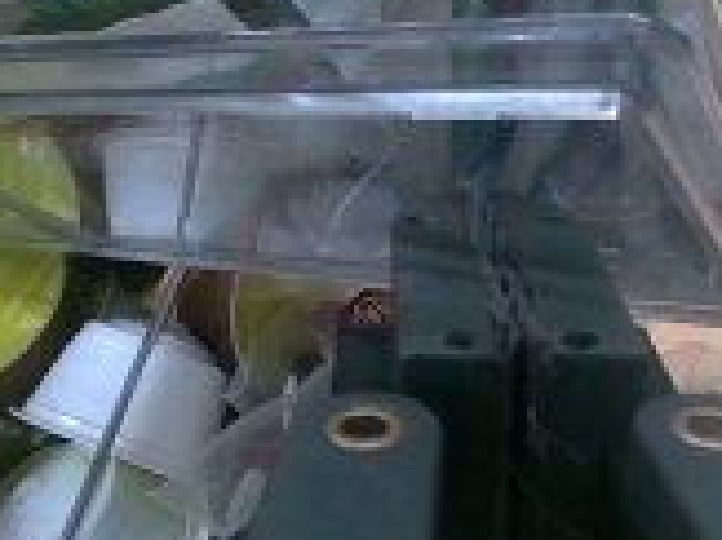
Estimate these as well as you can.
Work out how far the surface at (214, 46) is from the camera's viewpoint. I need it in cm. 9.4 cm from the camera.
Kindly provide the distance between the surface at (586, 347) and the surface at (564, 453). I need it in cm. Just about 0.9 cm.
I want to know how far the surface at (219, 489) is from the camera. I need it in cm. Somewhere near 22.1 cm.
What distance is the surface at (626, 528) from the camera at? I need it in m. Approximately 0.074 m.
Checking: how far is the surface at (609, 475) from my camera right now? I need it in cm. About 7.9 cm.
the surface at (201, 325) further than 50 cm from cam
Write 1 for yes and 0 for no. 0
